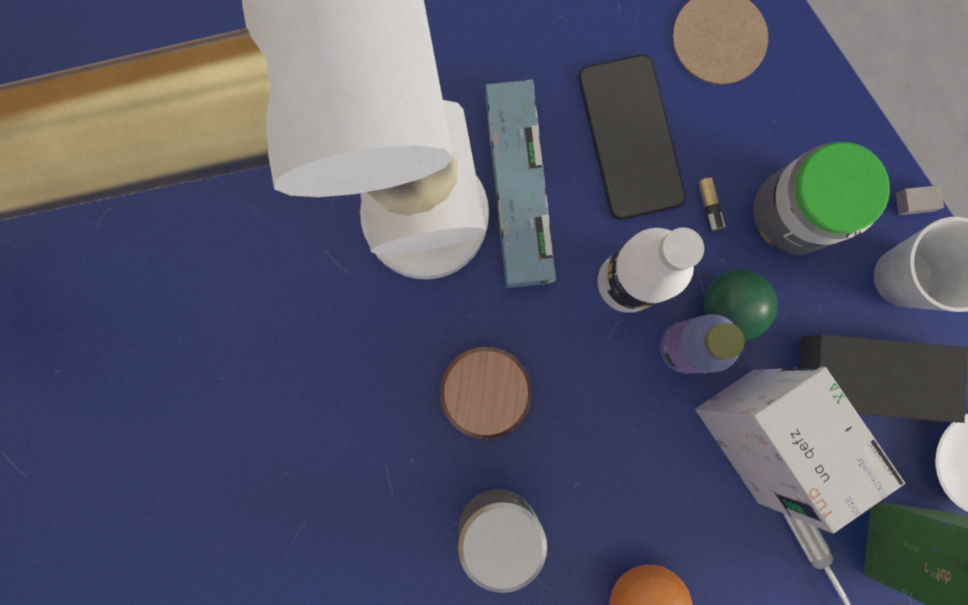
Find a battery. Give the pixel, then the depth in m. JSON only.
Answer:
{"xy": [711, 204], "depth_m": 0.919}

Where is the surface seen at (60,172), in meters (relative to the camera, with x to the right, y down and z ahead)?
(-0.217, -0.066, 0.488)

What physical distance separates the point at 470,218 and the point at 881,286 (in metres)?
0.438

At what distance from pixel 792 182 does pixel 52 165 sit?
59.6cm

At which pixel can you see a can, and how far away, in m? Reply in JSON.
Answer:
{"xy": [485, 392], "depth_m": 0.878}

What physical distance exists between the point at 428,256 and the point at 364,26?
1.471 feet

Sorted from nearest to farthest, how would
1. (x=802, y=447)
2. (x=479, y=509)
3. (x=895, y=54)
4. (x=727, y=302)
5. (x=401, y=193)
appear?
(x=401, y=193) < (x=802, y=447) < (x=479, y=509) < (x=727, y=302) < (x=895, y=54)

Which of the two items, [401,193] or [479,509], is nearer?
[401,193]

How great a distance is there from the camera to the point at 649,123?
930 millimetres

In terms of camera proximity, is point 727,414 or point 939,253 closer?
point 727,414

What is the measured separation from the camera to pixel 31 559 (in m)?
0.890

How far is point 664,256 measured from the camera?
69.6 cm

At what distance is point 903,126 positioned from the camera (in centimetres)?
139.9

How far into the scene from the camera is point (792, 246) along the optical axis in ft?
2.928

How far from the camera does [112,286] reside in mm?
913

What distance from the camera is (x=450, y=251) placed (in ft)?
2.915

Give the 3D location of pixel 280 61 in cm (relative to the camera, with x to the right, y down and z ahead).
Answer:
(-9.6, -11.4, 45.1)

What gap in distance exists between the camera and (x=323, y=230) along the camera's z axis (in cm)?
92.3

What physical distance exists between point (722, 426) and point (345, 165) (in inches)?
20.10
